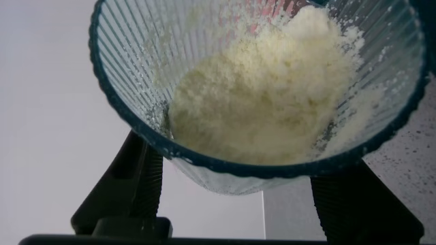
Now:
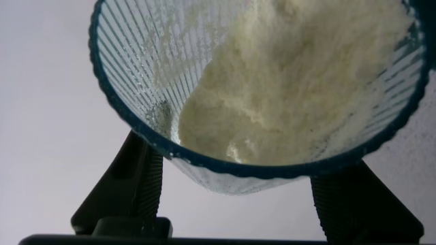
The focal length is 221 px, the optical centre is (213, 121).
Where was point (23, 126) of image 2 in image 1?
out of view
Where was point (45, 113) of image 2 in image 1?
out of view
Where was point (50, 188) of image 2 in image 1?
out of view
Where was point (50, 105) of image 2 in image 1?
out of view
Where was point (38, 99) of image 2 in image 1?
out of view
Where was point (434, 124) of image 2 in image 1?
[393, 180]
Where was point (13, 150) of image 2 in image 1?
out of view
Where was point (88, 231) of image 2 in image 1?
on the gripper
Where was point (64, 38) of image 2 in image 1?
out of view
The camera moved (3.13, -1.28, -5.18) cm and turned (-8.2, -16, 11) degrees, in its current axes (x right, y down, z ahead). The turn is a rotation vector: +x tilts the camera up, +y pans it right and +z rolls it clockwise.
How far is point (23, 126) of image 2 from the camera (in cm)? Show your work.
Same point in image 1: out of view, so can't triangulate
Depth ≈ 38.5 cm
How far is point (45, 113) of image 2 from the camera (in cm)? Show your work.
Same point in image 1: out of view, so can't triangulate
Depth ≈ 38.0 cm
